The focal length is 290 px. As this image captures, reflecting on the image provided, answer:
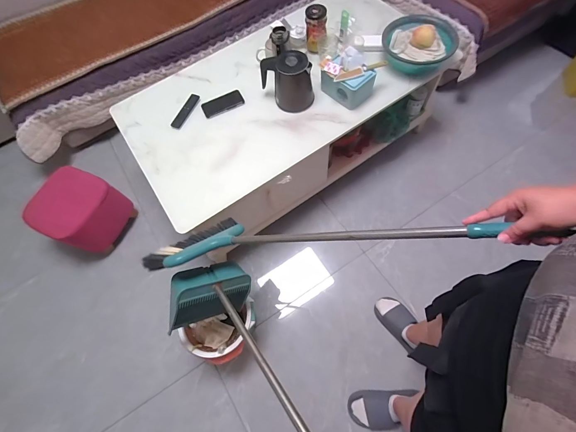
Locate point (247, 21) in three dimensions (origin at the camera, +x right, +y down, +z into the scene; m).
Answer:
(-0.231, -1.099, 1.653)

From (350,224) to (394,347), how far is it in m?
0.548

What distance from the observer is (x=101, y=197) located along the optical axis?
128.2 cm

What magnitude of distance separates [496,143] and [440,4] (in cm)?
78.7

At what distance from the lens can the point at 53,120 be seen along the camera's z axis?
1.405m

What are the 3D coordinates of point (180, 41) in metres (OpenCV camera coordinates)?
(-0.540, -0.873, 1.466)

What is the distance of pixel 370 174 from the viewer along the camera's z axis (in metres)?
1.474

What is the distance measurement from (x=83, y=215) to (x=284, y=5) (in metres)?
1.539

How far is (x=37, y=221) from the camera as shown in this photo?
3.706ft

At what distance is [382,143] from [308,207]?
45.7 centimetres

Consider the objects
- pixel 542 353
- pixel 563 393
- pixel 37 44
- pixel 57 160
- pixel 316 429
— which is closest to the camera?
pixel 563 393

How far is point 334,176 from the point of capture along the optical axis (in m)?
1.360

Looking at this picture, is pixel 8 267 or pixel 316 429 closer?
pixel 316 429

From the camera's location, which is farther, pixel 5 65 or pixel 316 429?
pixel 5 65

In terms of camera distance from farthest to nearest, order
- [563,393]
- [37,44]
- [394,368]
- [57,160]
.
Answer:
1. [57,160]
2. [37,44]
3. [394,368]
4. [563,393]

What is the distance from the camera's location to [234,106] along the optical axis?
1132 mm

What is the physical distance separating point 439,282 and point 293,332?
659mm

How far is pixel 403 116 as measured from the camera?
54.43 inches

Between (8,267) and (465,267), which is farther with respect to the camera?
(8,267)

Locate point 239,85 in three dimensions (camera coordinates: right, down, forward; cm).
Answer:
(-19.1, -51.5, 115.4)

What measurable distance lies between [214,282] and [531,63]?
240.0 centimetres

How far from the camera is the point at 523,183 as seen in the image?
1570 millimetres

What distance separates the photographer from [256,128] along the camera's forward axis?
1.083 metres
